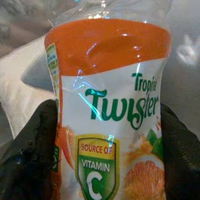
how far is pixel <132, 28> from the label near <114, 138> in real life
approximately 1.5 inches
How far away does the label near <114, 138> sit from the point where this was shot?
approximately 2.5 inches
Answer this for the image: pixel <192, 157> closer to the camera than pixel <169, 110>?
yes
